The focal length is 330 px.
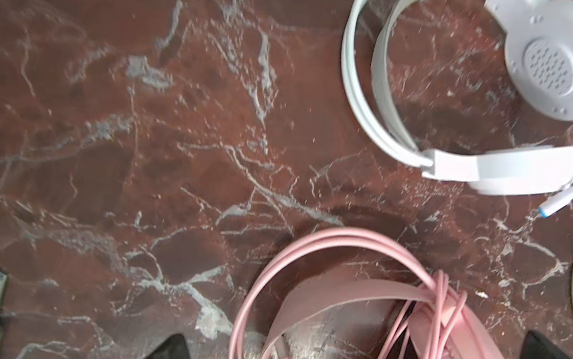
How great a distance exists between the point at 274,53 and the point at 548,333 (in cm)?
38.6

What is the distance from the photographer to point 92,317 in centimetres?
27.6

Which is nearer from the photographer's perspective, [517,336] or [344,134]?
[344,134]

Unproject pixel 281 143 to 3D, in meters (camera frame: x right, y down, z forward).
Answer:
(-0.002, -0.028, 0.280)

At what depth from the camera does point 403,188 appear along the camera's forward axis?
0.293 metres

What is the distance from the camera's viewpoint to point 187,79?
0.271 metres

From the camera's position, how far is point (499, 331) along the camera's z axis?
31.2cm

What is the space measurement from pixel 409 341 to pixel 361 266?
0.084m

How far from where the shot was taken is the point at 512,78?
11.66 inches

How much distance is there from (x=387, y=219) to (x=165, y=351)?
0.766 feet

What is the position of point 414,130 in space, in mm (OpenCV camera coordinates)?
(119, -43, 290)

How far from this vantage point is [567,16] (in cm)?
21.0

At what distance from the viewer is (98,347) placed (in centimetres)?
27.7

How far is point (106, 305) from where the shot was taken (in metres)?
0.276

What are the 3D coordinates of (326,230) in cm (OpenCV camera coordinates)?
(3.5, 3.8, 27.4)

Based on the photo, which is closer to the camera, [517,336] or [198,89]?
[198,89]

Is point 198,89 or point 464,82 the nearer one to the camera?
point 198,89

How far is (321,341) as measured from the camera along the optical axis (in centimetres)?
29.4

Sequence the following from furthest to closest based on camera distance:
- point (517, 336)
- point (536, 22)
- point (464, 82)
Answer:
1. point (517, 336)
2. point (464, 82)
3. point (536, 22)

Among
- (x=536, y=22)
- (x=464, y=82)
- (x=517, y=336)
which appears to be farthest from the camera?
(x=517, y=336)

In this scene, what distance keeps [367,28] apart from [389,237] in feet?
0.576

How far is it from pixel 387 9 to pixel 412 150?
127 millimetres

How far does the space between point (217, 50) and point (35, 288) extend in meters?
0.198
